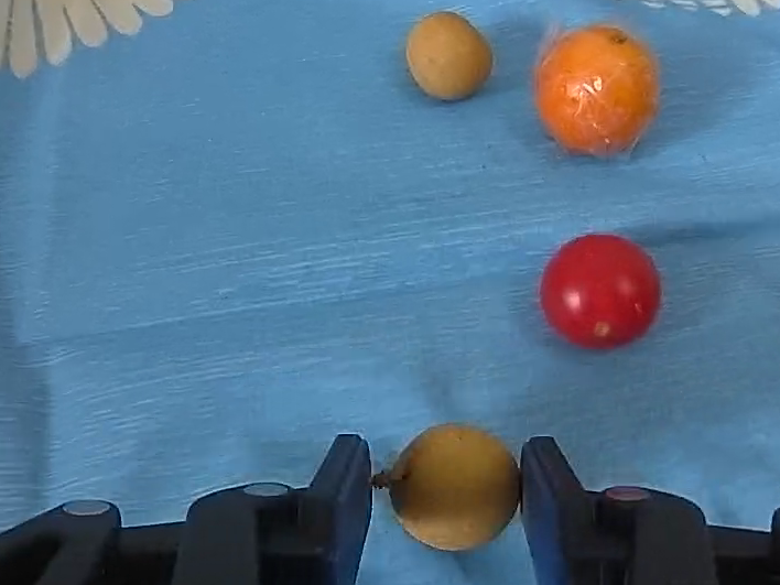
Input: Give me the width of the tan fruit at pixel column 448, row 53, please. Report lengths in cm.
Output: 2.6 cm.
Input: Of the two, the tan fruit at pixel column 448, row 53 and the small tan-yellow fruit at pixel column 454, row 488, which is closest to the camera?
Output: The small tan-yellow fruit.
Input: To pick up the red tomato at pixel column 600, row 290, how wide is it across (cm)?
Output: 3.0 cm.
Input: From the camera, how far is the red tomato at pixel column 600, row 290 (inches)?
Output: 7.7 in.
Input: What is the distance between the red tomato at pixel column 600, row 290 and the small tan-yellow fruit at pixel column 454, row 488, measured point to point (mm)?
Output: 74 mm.
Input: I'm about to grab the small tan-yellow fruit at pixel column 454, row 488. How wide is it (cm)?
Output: 2.4 cm.
